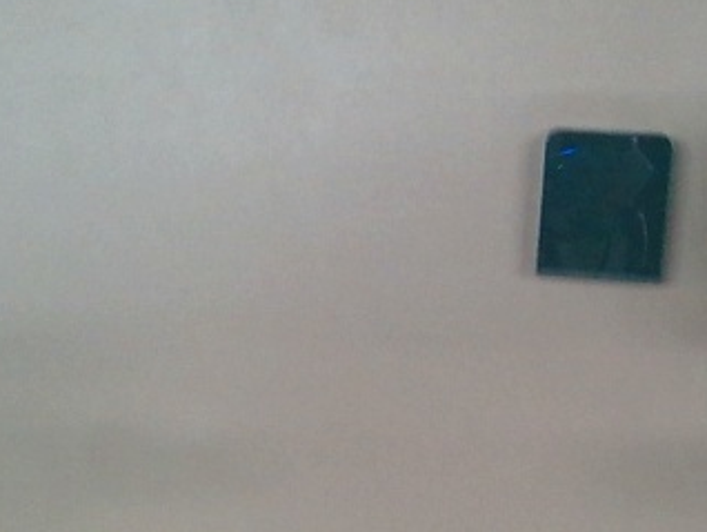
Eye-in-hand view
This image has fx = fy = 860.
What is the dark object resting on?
a plain, pale surface

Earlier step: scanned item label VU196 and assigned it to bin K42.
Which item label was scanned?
VU196

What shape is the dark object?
It is roughly rectangular, with rounded corners at the top.

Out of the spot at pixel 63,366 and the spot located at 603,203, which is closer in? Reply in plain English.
Looking at the spot at pixel 63,366 and the spot located at 603,203, the camera sits closer to the spot located at 603,203.

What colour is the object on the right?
dark teal

